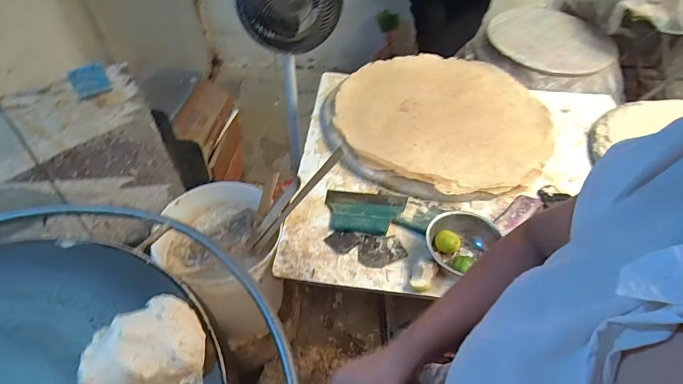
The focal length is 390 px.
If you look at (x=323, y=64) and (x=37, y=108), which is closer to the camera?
(x=37, y=108)

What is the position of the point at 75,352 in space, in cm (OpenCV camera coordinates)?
(-35.5, 21.4, 52.3)

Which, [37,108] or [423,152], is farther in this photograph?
[423,152]

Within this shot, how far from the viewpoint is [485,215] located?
95.1 centimetres

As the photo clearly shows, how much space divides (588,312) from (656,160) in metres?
0.108

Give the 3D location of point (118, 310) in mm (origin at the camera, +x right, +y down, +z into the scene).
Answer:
(-318, 169, 559)

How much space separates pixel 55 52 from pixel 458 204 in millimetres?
1302

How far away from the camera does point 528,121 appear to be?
3.694 ft

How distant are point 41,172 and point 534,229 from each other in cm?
95.8

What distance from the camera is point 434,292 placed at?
784mm

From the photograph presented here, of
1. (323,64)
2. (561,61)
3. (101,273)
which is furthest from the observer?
(323,64)

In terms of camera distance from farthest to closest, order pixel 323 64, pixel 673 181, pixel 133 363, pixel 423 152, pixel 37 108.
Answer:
pixel 323 64
pixel 423 152
pixel 37 108
pixel 133 363
pixel 673 181

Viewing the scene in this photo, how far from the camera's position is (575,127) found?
120.3cm

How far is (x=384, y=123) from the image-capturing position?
3.614 ft

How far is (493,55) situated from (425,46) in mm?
379

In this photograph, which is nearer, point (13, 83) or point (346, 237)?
point (346, 237)

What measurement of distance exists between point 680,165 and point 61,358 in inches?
26.72

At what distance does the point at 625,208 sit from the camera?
25.7cm

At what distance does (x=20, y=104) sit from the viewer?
76.6 cm

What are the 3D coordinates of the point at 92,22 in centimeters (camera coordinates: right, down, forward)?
(-88.7, -60.3, 139.4)

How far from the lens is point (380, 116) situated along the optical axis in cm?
111.7

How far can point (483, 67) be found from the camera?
4.215 feet

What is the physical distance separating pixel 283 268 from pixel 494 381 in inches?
23.13
